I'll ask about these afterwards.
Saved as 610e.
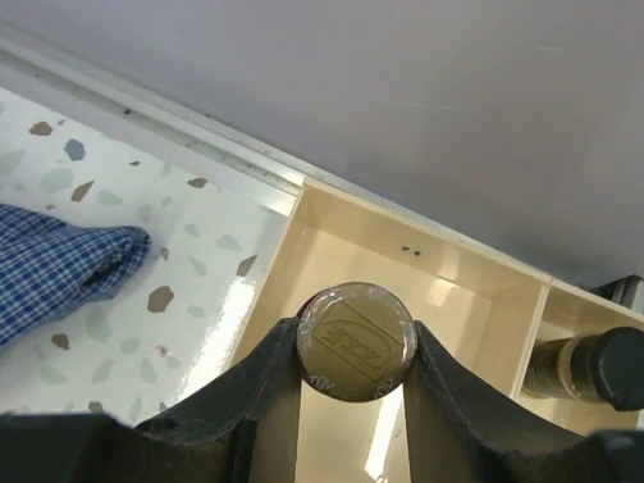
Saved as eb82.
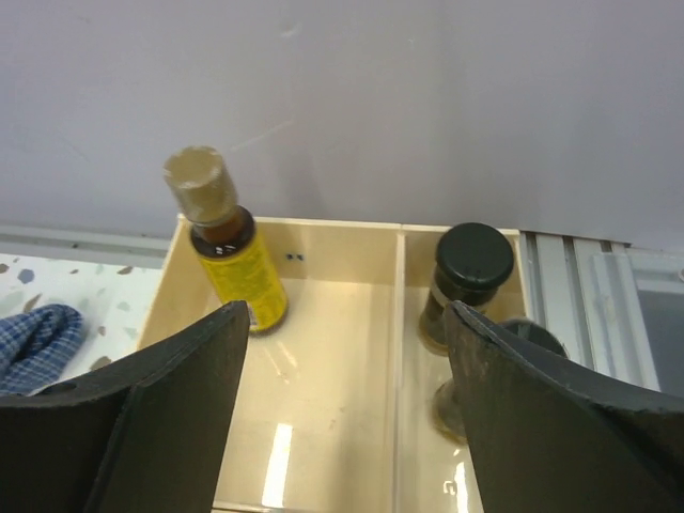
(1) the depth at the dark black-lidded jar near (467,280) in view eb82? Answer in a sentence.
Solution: The dark black-lidded jar near (467,280) in view eb82 has a depth from the camera of 211mm.
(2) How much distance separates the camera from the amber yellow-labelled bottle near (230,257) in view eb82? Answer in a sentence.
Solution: Along the camera's viewing axis, the amber yellow-labelled bottle near (230,257) in view eb82 is 225mm out.
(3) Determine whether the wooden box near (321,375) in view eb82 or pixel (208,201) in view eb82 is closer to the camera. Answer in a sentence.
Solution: The wooden box near (321,375) in view eb82 and pixel (208,201) in view eb82 differ in depth, and the closer of them is pixel (208,201) in view eb82.
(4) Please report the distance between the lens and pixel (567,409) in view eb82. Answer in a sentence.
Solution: The z-distance from the camera to pixel (567,409) in view eb82 is 70mm.
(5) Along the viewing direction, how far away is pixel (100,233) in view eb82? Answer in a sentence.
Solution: In camera coordinates, pixel (100,233) in view eb82 has a depth of 402mm.
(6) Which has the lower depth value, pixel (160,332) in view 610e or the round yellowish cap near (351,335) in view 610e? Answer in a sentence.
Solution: Measured from the camera, the closer of pixel (160,332) in view 610e and the round yellowish cap near (351,335) in view 610e is the round yellowish cap near (351,335) in view 610e.
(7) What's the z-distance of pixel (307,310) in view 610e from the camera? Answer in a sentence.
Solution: As far as I can tell, pixel (307,310) in view 610e is 125mm from the camera.
